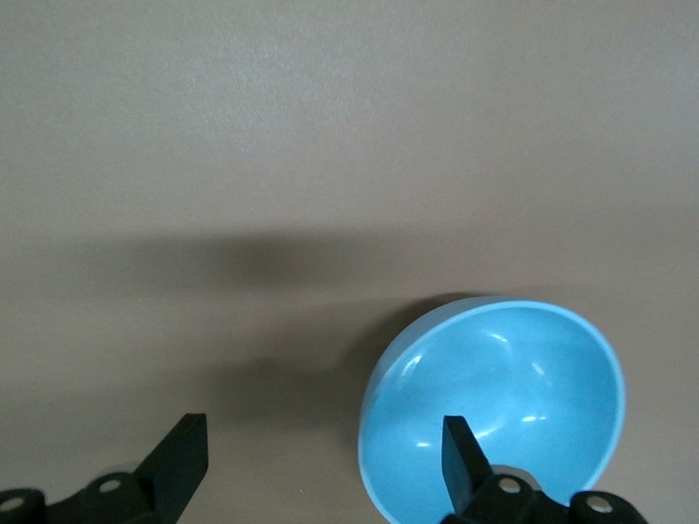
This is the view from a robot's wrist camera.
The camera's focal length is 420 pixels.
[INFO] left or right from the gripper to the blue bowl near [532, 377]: right
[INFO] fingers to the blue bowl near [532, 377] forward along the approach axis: 0.072 m
